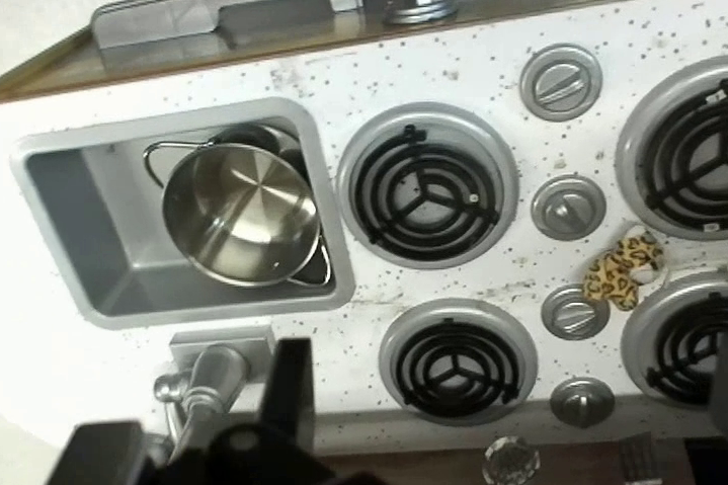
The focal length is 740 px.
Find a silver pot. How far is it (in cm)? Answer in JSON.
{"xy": [241, 218], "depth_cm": 59.6}
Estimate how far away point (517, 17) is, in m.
0.479
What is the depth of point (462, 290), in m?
0.597
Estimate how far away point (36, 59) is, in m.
0.608
